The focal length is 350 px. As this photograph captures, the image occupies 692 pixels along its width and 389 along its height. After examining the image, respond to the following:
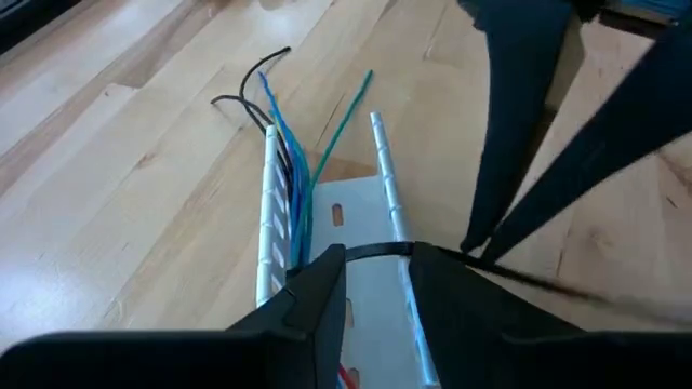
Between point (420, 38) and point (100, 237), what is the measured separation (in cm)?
25.4

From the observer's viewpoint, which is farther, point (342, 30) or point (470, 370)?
point (342, 30)

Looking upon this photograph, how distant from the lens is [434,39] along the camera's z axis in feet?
0.89

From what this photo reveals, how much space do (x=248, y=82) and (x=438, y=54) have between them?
14.2 cm

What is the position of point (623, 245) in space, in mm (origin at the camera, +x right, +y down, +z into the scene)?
(132, 23, 167)

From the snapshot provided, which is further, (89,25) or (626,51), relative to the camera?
(89,25)

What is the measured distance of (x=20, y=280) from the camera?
0.18 meters

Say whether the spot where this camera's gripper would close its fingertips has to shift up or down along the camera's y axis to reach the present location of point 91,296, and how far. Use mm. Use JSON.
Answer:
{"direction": "down", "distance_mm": 29}

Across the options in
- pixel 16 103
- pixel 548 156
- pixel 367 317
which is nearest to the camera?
pixel 367 317

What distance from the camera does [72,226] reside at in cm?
19.4

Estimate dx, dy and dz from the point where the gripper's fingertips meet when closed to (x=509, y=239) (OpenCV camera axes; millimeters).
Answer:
(46, -5, 11)

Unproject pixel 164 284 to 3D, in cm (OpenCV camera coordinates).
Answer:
(-9.0, 4.3, 17.1)

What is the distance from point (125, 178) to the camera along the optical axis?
211mm

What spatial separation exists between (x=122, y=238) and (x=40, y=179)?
82 millimetres

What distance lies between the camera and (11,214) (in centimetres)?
20.1

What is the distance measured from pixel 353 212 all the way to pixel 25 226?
0.608 ft

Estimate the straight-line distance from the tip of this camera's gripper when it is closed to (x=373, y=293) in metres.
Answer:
0.06

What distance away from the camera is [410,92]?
0.780 ft

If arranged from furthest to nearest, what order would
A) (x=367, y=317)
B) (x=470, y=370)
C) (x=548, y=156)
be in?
(x=548, y=156) → (x=367, y=317) → (x=470, y=370)

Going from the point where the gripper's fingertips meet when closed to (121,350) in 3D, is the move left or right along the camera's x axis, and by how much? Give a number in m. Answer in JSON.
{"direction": "left", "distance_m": 0.033}

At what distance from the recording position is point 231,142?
0.22 metres

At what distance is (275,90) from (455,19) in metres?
0.16

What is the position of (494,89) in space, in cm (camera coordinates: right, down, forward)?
(4.4, -3.3, 10.5)

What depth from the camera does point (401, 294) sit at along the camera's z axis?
15.8 centimetres

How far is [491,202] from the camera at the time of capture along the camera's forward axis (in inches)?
4.68

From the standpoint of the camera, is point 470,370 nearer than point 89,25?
Yes

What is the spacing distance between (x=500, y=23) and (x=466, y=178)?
107 millimetres
